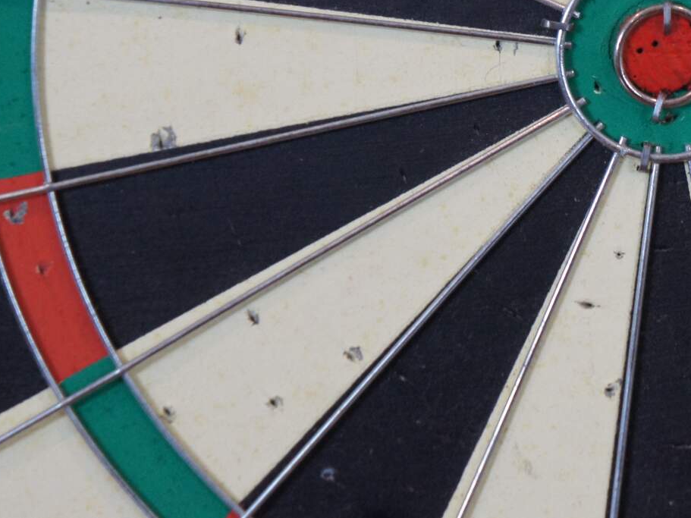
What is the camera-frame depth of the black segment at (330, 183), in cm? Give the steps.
Edge pixels: (61, 212), (561, 101)
True size across the view: about 8.0 cm
Apparent size = sqrt((561 - 61)^2 + (212 - 101)^2) = 512 px
Focal length: about 3450 px
Distance from the camera = focal length * true size / apparent size = 3450 * 8.0 / 512 = 53.9 cm
